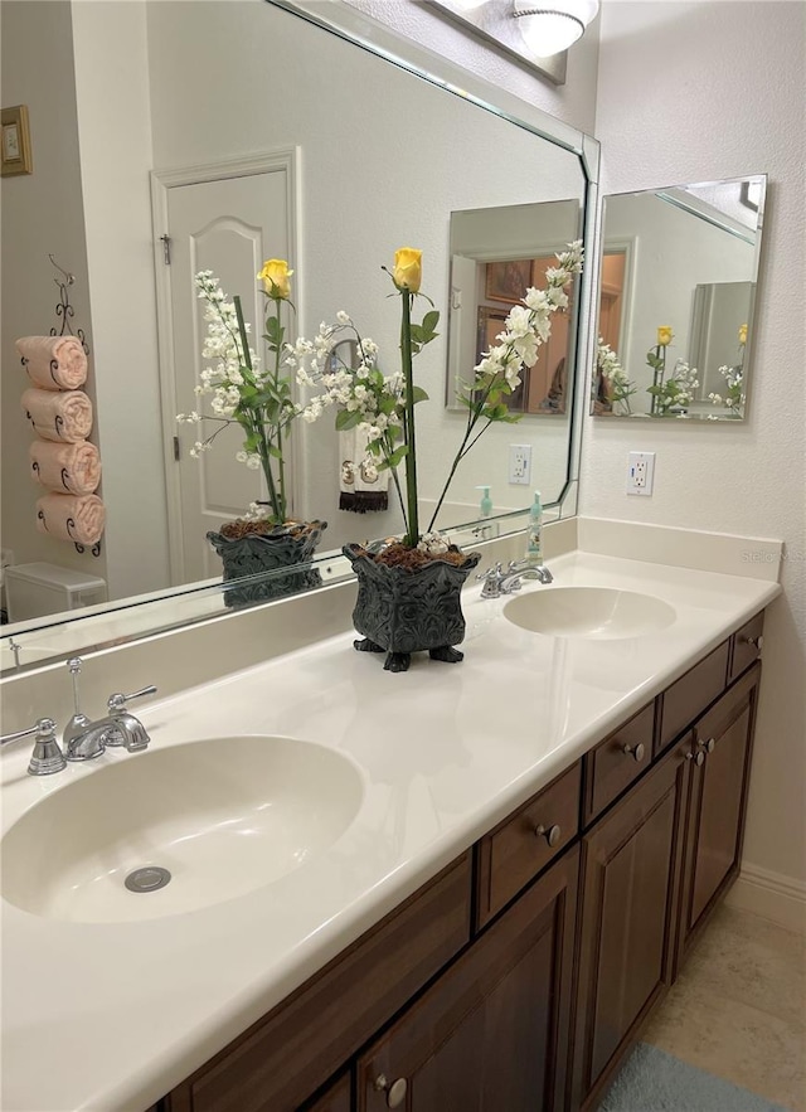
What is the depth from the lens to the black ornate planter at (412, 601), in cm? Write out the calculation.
Edges: (342, 553), (480, 554)
Real size across the view: about 24.1 cm
Size in the image = sqrt((480 - 342)^2 + (554 - 553)^2) = 138 px
Focal length: about 840 px
Depth = focal length * real size / size in the image = 840 * 24.1 / 138 = 146.7 cm
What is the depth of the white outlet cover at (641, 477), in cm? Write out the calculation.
Edges: (642, 452), (639, 497)
Real size across the view: about 12.1 cm
Size in the image = sqrt((642 - 639)^2 + (497 - 452)^2) = 45 px
Depth = focal length * real size / size in the image = 840 * 12.1 / 45 = 225.9 cm
